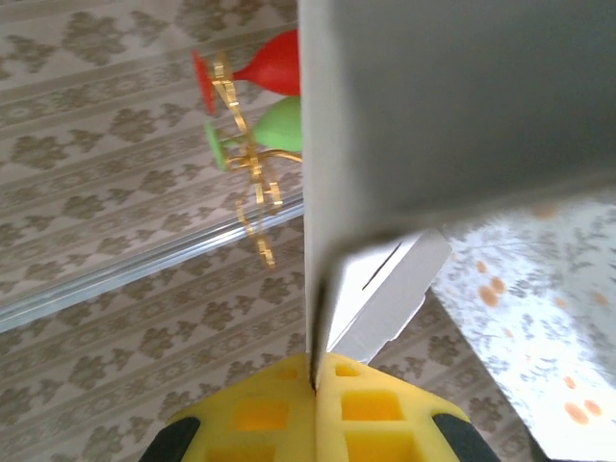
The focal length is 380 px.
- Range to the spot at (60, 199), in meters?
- Somewhere near 0.625 meters.
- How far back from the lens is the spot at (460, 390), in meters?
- Depth: 0.771 meters.
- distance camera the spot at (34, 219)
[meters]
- Estimated at 0.632 meters.
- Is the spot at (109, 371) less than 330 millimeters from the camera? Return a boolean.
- false
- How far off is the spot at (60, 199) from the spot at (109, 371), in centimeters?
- Roughly 35.4 centimeters in a straight line.
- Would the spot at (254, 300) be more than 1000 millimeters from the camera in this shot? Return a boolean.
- false
